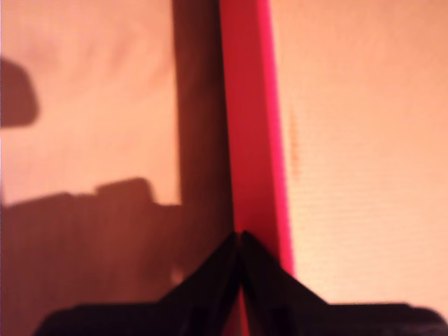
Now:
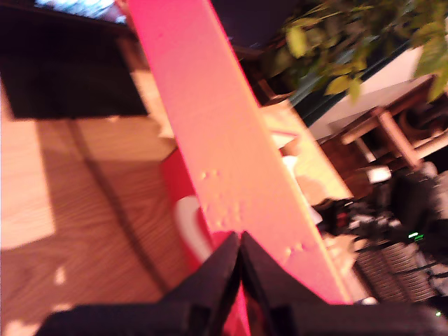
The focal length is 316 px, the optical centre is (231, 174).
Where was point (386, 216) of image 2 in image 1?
out of view
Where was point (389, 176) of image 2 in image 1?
out of view
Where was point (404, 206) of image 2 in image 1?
out of view
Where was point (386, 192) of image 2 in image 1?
out of view
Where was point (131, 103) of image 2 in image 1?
out of view
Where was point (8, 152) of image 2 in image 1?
out of view
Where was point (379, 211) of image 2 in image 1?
out of view
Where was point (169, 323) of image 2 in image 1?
on the gripper
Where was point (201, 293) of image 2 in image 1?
on the gripper
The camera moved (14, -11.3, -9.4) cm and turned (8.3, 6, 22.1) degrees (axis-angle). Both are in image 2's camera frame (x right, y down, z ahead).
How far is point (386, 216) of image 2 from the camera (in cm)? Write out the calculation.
Same point in image 1: out of view, so can't triangulate
Estimated depth ≈ 49.6 cm
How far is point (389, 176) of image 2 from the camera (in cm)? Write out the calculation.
Same point in image 1: out of view, so can't triangulate
Estimated depth ≈ 50.6 cm
